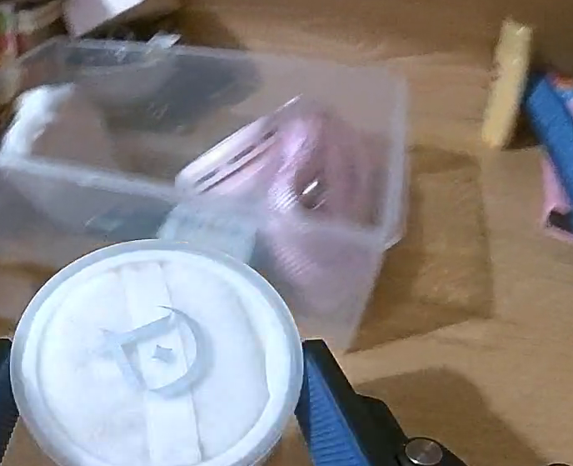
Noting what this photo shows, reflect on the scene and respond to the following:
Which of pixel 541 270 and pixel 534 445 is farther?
pixel 541 270

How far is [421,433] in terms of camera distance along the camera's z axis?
0.203m

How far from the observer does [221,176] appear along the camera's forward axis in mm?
251

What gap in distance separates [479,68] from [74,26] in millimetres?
337

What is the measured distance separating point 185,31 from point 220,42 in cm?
3.3

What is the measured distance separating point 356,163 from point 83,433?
186 mm

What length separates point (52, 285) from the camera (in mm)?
115

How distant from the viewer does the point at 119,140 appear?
0.368 metres

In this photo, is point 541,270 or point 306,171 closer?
point 306,171

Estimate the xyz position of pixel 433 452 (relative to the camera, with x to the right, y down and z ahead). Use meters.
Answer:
(0.027, 0.037, 0.081)

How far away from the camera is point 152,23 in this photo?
390mm

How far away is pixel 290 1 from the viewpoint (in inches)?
15.78

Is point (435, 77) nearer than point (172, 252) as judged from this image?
No

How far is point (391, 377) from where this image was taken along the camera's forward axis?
0.741 ft

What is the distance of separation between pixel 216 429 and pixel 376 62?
38.1cm

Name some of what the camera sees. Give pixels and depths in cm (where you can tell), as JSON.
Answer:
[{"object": "pink-lidded jar", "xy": [246, 169], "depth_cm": 25.2}, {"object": "wooden tabletop", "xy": [537, 419], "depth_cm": 20.9}, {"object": "clear plastic bin", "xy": [379, 136]}, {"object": "lidded jar", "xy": [158, 378], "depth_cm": 10.3}]

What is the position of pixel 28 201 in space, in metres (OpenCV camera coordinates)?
(-0.121, -0.015, 0.222)

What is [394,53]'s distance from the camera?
1.353 feet
